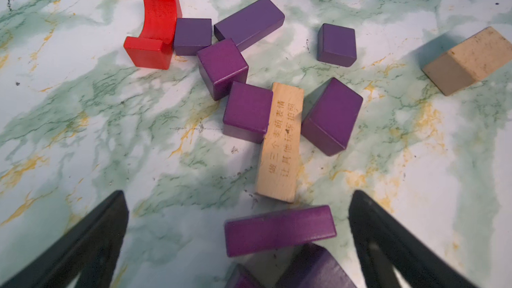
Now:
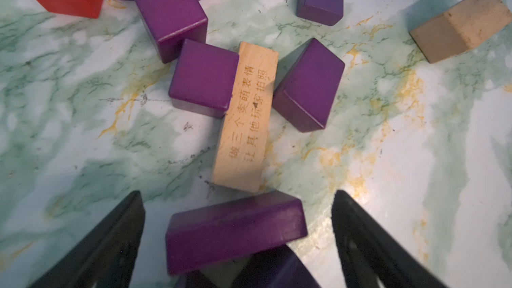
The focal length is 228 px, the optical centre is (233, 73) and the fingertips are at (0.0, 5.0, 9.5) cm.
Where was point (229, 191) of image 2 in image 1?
[269, 202]
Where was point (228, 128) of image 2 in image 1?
[267, 150]
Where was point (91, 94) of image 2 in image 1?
[164, 124]
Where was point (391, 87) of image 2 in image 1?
[409, 117]
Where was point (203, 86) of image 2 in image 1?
[247, 116]
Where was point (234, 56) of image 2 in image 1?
[269, 93]
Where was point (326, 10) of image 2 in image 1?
[341, 55]
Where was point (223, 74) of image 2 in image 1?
[262, 106]
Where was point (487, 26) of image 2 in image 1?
[492, 60]
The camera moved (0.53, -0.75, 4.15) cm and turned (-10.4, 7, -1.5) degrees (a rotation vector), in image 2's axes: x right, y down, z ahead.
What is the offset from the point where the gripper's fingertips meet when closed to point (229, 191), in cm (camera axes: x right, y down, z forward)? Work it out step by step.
Match in image 1: (269, 202)
Lens distortion: small
Without the rotation = (269, 202) rotated by (10.4, -7, 1.5) degrees = (237, 151)
Disparity in y = 151 - 191 = -40 px
Pixels from centre = 151 - 73 = 78 px
Depth = (focal length × move down - pixels from centre × move ahead) / disparity = (228 × (-0.75) - 78 × 4.15) / (-40) = (-171 - 323.7) / (-40) = -494.7 / (-40) = 12.4 cm
Right of the camera ≈ -0.2 cm
Down from the camera ≈ 6.0 cm
From the fingertips = (right, down, depth) - fingertips = (-0.2, 6.0, 12.4) - (0.0, 5.0, 9.5) = (-0.2, 1.0, 2.9) cm
Would the fingertips close on that exact spot? no
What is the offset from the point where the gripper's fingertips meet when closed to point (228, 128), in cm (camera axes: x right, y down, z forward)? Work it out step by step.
Match in image 1: (267, 150)
Lens distortion: small, but non-square pixels can throw off triangulation
Estimated depth ≈ 12.1 cm
Right of the camera = (x - centre x) × depth / focal length = (228 - 233) × 12.1 / 228 = -0.3 cm
Down from the camera = (y - centre y) × depth / focal length = (128 - 73) × 12.1 / 228 = 2.9 cm
From the fingertips = (right, down, depth) - fingertips = (-0.3, 2.9, 12.1) - (0.0, 5.0, 9.5) = (-0.3, -2.1, 2.6) cm
Would the fingertips close on that exact spot? no
